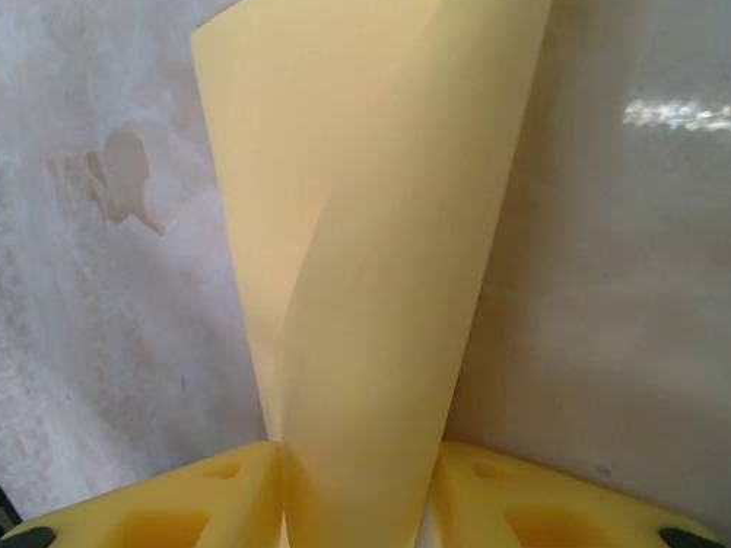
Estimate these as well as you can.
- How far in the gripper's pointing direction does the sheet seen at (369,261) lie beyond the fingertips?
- 0.007 meters
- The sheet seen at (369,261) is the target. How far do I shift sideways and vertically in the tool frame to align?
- 0.002 meters right and 0.034 meters up
